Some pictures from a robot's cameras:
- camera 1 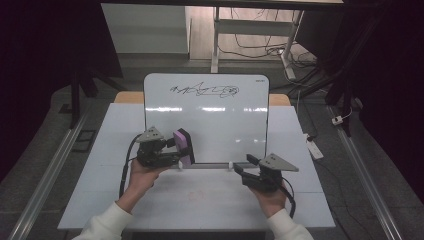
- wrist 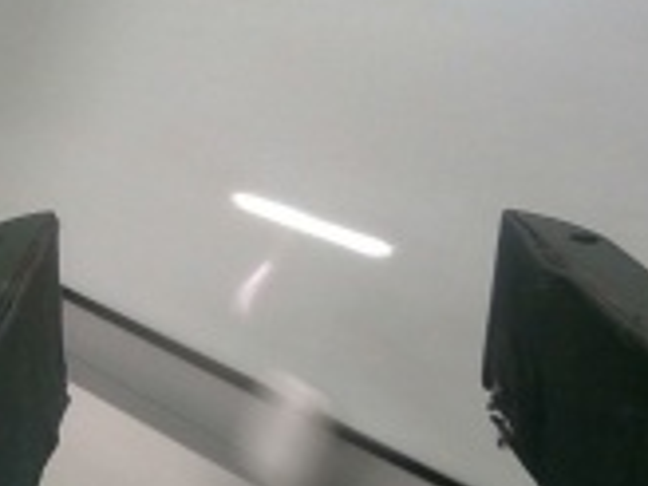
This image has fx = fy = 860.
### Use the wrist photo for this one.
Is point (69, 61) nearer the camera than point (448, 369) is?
No.

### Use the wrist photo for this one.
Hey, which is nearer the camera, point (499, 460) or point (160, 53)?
Point (499, 460).

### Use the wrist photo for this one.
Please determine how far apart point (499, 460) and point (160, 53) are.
About 121 millimetres.

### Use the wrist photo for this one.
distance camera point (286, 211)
About 193 millimetres.

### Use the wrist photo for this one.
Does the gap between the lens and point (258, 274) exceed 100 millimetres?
Yes.

